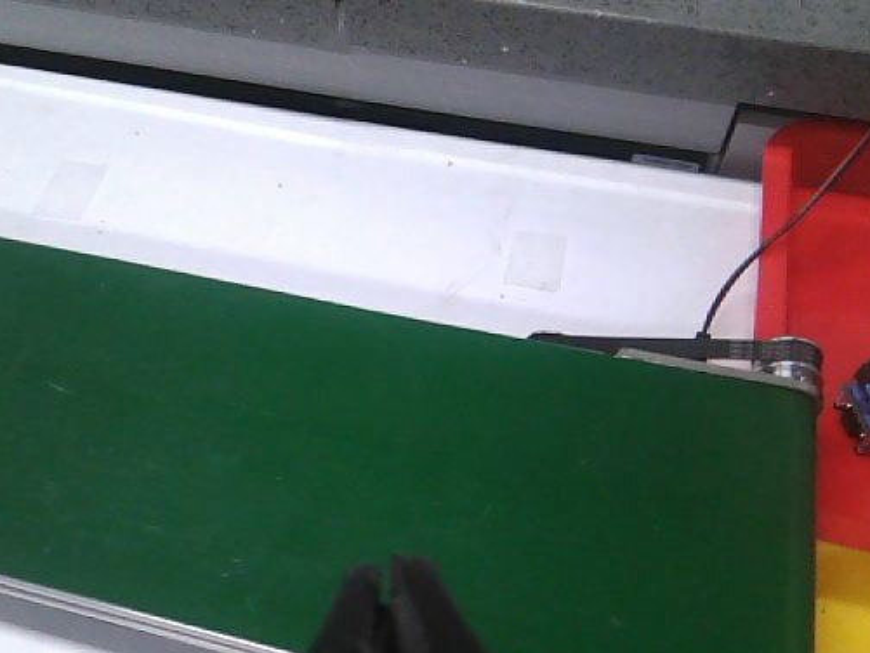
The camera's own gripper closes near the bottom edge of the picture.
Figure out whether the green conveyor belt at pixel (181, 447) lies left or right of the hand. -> Left.
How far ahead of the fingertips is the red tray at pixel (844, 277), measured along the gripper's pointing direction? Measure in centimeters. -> 34.8 centimeters.
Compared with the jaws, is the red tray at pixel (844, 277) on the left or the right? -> Right.
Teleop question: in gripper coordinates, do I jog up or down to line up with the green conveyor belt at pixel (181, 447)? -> Down.
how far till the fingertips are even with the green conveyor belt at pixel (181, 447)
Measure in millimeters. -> 206 millimeters.
